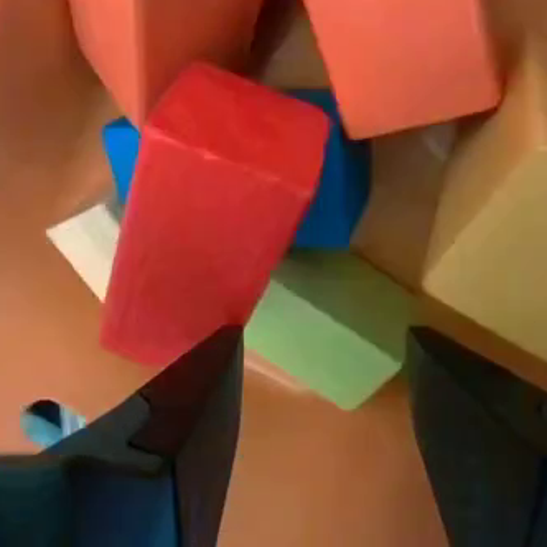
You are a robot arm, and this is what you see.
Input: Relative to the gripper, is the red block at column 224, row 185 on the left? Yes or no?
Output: Yes.
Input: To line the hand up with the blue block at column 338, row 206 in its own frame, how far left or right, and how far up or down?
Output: Go 0.2 inches to the right and 0.9 inches up.
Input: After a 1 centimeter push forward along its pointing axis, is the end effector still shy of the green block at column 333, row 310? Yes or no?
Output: Yes.
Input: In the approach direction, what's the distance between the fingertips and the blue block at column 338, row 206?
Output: 0.9 inches in the pointing direction.
